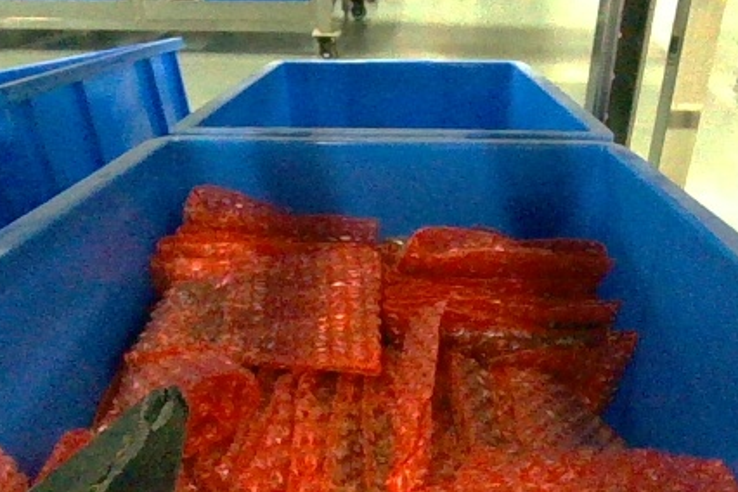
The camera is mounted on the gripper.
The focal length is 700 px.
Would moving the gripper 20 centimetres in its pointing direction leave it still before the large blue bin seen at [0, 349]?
no
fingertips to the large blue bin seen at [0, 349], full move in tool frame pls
left 18.4 centimetres, down 11.4 centimetres, forward 15.9 centimetres
